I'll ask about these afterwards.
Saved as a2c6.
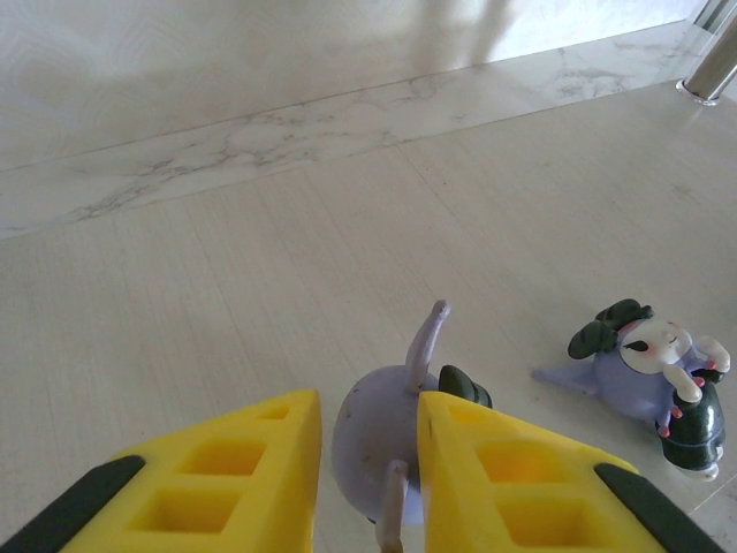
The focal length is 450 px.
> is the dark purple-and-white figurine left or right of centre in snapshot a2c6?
right
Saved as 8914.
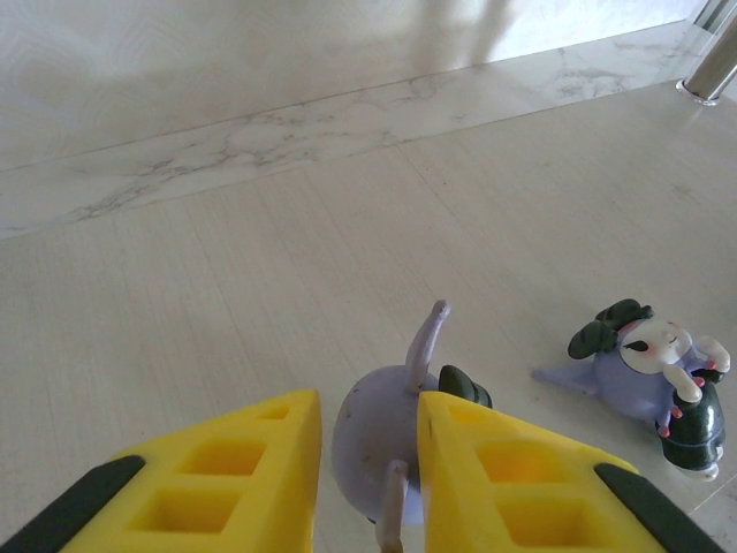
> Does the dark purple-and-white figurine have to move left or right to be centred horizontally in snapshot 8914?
left
